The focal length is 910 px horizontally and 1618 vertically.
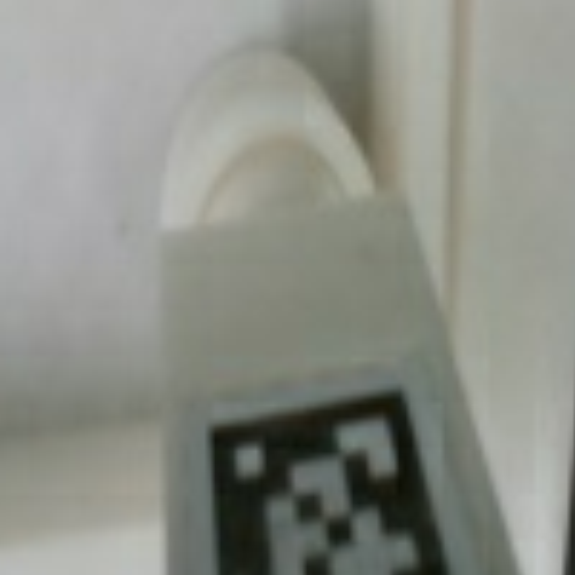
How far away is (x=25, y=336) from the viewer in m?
0.151

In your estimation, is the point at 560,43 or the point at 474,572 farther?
the point at 560,43

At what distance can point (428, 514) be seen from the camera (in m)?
0.084

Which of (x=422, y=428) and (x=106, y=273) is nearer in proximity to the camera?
(x=422, y=428)

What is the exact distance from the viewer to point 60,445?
0.151 meters

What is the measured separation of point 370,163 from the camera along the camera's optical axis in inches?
6.01

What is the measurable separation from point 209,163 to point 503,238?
0.148 ft

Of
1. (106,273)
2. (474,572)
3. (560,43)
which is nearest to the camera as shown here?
(474,572)

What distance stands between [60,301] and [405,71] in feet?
0.200

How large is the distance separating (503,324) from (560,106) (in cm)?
2.0

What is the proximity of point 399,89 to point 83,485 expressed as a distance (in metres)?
0.059

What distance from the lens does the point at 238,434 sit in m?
0.091

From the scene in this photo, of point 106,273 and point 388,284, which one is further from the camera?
point 106,273

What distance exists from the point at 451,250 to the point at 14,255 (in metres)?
0.070

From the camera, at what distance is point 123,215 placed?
0.150m

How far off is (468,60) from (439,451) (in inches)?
1.94

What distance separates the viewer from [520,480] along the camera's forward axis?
5.49 inches

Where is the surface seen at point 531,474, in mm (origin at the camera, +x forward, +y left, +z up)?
(140, -38, -16)

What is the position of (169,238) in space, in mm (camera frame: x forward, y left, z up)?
(110, 14, 3)

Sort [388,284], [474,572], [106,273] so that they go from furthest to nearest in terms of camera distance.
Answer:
[106,273], [388,284], [474,572]

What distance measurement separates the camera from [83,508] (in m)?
0.137

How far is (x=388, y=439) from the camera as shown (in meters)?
0.089

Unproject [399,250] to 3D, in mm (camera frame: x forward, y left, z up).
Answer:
(107, -13, 2)
